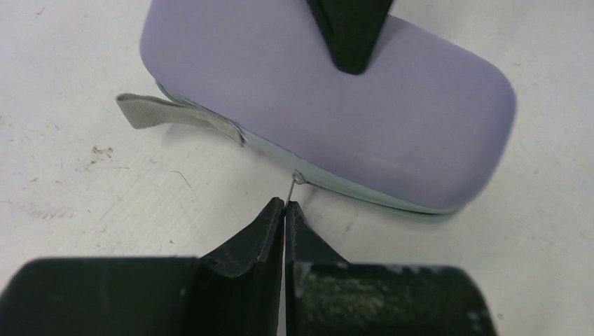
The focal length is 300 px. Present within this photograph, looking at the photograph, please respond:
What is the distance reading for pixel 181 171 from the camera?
0.187 m

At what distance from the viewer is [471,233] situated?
0.157 metres

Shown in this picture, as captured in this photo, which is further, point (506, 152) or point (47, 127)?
point (47, 127)

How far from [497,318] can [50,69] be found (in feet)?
1.078

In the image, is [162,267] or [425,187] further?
[425,187]

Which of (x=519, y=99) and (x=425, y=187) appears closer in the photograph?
(x=425, y=187)

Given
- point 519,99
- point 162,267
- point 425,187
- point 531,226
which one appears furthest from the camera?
point 519,99

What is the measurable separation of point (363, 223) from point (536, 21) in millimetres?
175

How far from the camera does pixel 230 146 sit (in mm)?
189

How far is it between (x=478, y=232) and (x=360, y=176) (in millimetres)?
79

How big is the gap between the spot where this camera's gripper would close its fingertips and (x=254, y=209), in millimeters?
31

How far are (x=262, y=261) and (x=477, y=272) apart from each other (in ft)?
0.421

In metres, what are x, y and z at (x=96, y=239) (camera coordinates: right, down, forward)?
(-0.119, 0.041, 0.179)

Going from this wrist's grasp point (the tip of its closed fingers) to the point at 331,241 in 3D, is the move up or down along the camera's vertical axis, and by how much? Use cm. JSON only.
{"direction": "down", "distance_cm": 2.1}

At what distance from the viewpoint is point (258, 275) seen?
0.227 ft

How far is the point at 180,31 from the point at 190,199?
0.301 ft

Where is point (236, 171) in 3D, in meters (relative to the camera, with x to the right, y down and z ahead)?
(-0.036, 0.000, 0.183)

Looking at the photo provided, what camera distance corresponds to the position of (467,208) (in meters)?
0.162

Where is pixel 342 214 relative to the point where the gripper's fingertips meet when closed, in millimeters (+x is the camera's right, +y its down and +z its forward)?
(31, 7, 19)

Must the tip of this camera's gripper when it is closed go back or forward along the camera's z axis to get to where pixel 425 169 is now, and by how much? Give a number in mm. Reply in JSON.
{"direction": "back", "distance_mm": 25}

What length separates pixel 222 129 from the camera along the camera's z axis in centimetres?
16.1

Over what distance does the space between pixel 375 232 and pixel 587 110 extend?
0.141 metres

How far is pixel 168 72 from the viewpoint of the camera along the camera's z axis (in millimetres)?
144

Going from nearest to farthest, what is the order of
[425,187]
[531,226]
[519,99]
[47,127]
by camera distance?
[425,187]
[531,226]
[519,99]
[47,127]

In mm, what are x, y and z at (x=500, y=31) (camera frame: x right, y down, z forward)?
(133, -91, 194)

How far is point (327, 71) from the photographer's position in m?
0.134

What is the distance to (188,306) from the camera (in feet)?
0.116
